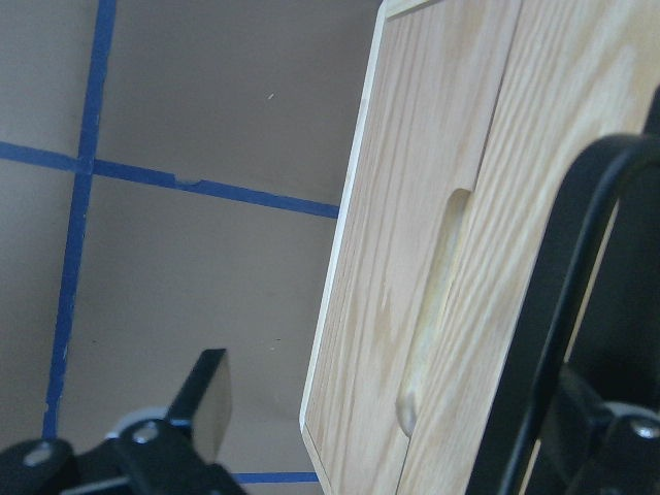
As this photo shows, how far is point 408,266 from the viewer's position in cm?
25.5

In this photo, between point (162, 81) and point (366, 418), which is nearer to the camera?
point (366, 418)

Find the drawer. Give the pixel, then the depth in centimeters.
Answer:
(562, 97), 16.8 centimeters

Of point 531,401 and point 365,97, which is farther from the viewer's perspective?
point 365,97

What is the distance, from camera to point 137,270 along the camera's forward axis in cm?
33.1

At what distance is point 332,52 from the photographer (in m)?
0.331

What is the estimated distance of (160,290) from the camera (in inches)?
13.34

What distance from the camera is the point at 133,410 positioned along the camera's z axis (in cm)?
35.6

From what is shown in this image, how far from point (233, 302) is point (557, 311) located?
0.901 feet

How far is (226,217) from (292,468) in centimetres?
22.9

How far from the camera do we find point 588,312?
0.137 metres

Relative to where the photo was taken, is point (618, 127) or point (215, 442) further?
point (618, 127)

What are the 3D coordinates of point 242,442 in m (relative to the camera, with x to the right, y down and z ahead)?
(-0.078, 0.161, 0.393)

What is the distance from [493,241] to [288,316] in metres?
0.214

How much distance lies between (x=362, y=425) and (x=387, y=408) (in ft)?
0.110

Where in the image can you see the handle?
(537,340)

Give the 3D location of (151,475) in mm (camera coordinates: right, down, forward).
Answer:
(-33, 41, 86)

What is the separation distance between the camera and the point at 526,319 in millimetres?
128

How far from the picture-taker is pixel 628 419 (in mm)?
105
